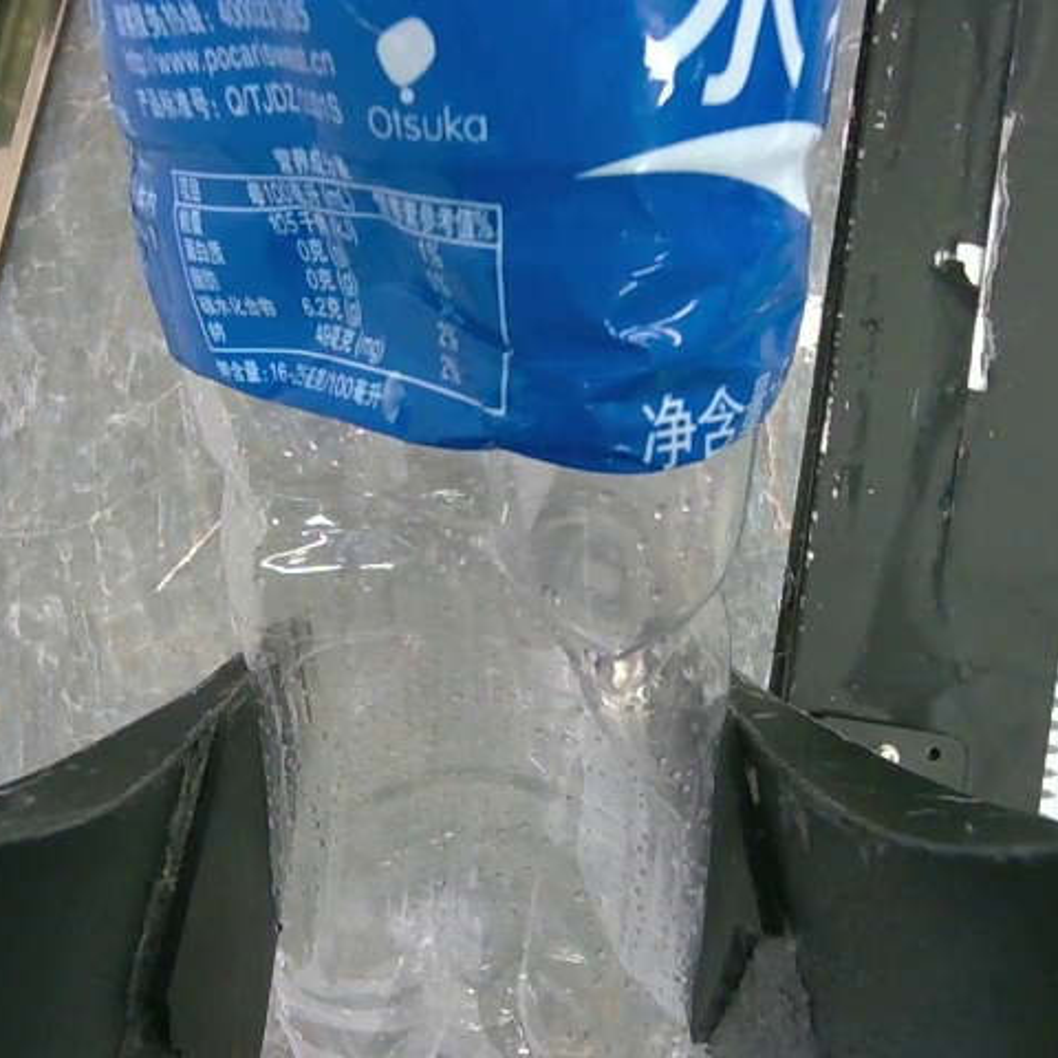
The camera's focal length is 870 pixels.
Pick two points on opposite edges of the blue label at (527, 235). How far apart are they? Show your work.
Physical size ~ 6.0 cm
Edge pixels: (137, 235), (807, 235)
Apparent size = 807 - 137 = 670 px
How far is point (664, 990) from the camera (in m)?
0.11
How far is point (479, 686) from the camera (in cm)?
10.0
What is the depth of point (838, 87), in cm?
40.9
